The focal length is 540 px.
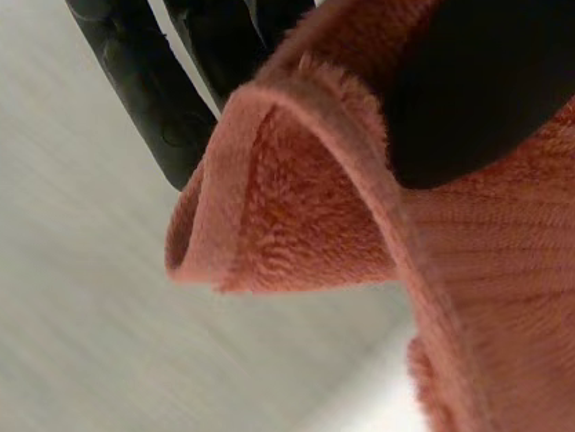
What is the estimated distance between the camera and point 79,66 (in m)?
0.520

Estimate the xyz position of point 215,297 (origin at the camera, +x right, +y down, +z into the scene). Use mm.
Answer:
(-64, 74, 511)

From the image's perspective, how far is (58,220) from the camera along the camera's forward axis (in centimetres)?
49.4

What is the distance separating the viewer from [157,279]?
1.650 ft

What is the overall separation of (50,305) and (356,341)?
10.83 inches

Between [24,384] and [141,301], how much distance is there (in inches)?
4.25

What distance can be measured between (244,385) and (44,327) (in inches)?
6.93

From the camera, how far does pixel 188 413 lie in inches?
19.27

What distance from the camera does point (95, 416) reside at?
474 mm

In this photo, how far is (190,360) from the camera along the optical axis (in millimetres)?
497

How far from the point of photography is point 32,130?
50.1 cm

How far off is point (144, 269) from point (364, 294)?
211 mm

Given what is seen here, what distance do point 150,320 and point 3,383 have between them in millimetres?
120

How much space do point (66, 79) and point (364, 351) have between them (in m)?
0.381

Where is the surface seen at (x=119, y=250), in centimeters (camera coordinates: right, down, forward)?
(-14.8, 3.0, 50.0)

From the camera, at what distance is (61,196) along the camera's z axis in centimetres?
49.7

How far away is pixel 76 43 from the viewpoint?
0.523 meters

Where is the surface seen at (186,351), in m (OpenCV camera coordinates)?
(-0.088, 0.119, 0.498)
